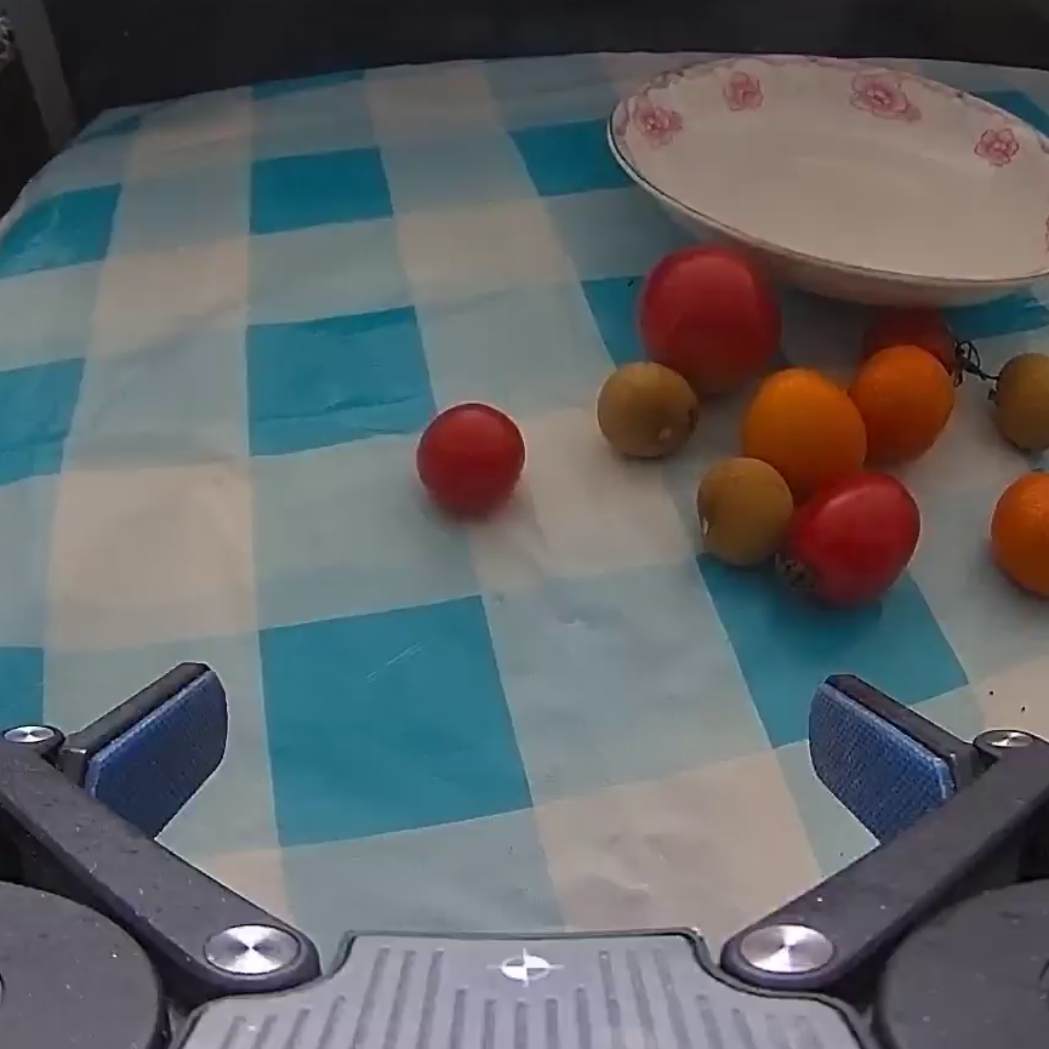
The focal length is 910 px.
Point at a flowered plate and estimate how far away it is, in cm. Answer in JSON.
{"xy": [873, 181], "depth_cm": 32.9}
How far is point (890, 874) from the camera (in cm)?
6.8
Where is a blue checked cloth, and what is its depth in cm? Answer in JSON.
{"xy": [132, 449], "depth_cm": 24.7}
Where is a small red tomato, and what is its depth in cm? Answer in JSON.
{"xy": [468, 449], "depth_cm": 22.4}
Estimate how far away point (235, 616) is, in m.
0.214
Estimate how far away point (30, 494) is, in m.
0.234
